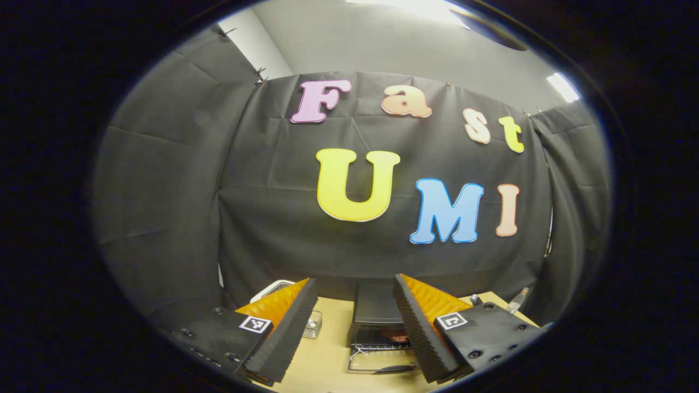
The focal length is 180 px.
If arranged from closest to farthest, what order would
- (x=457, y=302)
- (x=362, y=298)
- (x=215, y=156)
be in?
(x=457, y=302) < (x=362, y=298) < (x=215, y=156)

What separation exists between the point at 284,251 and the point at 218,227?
0.36 metres

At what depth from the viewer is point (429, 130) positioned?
0.69m

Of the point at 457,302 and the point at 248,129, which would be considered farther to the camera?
the point at 248,129

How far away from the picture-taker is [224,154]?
0.68m

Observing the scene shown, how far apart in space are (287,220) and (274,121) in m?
0.56

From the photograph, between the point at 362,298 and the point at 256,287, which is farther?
the point at 256,287

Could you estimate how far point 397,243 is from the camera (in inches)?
26.52

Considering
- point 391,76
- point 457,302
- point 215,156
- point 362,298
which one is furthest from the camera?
point 391,76

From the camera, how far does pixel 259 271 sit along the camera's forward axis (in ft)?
2.36

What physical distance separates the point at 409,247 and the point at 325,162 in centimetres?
53.5

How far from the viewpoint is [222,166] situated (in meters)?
0.68

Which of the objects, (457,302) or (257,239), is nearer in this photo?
(457,302)

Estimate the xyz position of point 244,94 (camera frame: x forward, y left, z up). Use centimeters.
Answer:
(71.9, 63.0, 72.6)

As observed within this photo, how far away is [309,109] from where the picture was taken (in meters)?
0.76

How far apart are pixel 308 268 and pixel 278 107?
0.93 metres

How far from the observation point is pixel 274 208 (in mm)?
702

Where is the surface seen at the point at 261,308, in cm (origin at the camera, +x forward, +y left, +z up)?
(8.4, 5.9, -8.2)

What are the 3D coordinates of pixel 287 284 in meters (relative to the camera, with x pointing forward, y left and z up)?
(0.548, 0.229, -0.352)

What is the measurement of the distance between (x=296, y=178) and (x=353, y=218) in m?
0.31

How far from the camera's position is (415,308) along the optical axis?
0.279 feet

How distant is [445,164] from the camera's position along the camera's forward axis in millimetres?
681

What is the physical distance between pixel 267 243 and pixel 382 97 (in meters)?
0.98
